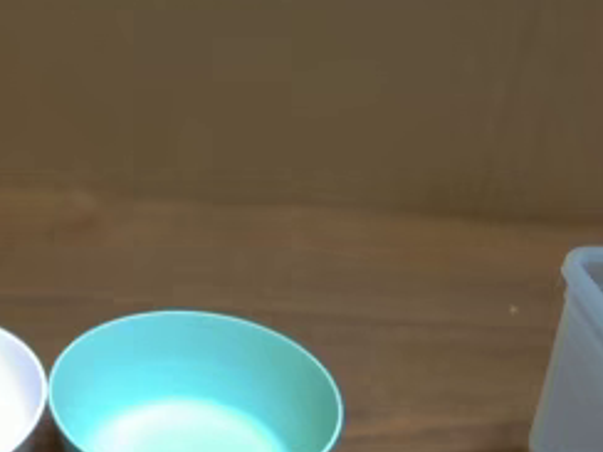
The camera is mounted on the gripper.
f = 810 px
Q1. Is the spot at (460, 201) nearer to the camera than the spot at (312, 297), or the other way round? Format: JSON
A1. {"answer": "spot at (312, 297)"}

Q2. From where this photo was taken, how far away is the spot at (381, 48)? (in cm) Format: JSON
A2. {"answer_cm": 59.1}

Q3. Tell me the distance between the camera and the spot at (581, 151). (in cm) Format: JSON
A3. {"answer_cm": 64.4}

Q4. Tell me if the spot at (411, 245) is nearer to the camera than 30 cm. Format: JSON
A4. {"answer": false}

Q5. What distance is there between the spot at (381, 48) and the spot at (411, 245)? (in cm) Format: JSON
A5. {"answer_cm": 13.9}

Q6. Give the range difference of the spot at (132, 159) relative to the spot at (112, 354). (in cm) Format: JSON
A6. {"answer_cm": 24.6}

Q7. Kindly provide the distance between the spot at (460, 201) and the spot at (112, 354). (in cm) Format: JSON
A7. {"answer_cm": 36.4}

